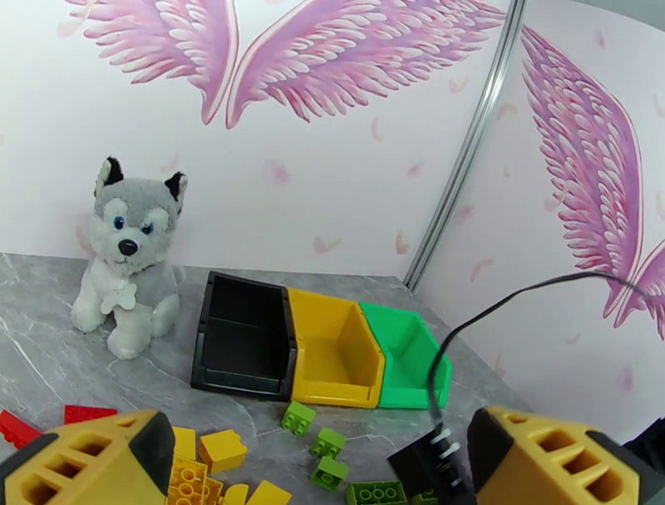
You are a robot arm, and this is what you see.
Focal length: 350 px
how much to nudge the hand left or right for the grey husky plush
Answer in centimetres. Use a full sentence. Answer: The lateral move that lines the hand up with the grey husky plush is 22.6 cm left.
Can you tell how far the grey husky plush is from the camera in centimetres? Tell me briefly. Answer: The grey husky plush sits 35.8 cm from the camera.
